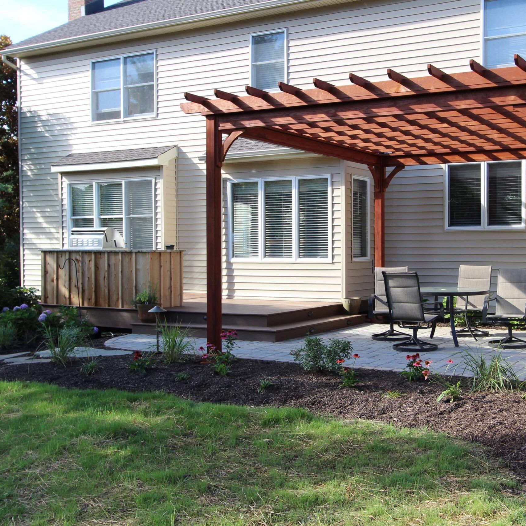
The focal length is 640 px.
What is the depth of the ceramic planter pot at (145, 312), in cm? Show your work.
Opposite edges: (135, 305), (156, 305)
Real span ≈ 30.7 cm
Span in pixels = 156 - 135 = 21 px
Depth = focal length × real span / span in pixels = 640 × 30.7 / 21 = 935.6 cm
